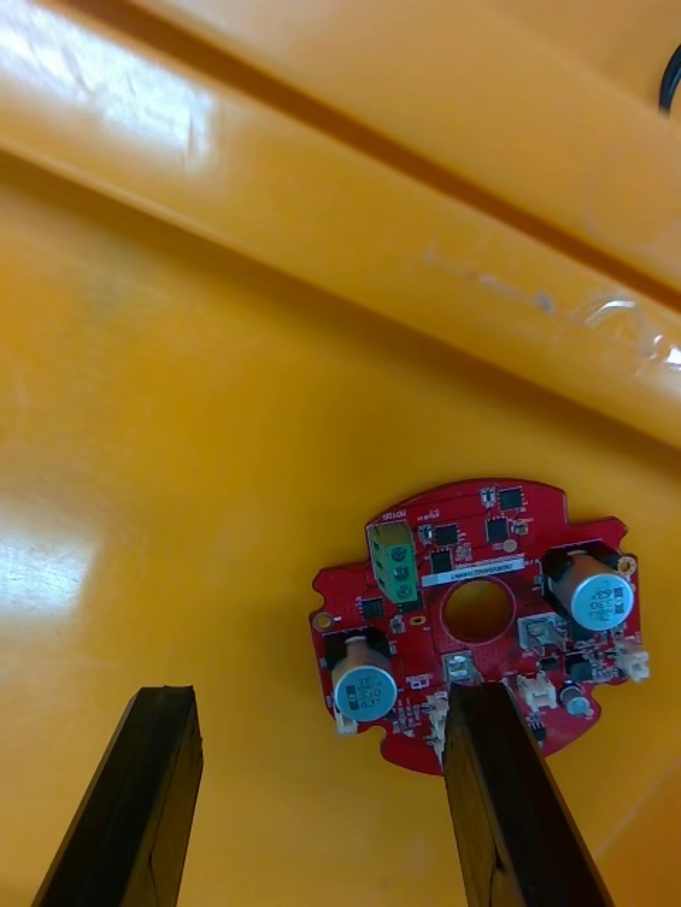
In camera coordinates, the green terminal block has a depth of 13.4 centimetres.
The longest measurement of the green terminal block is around 2.0 centimetres.
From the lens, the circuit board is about 15.0 centimetres away.
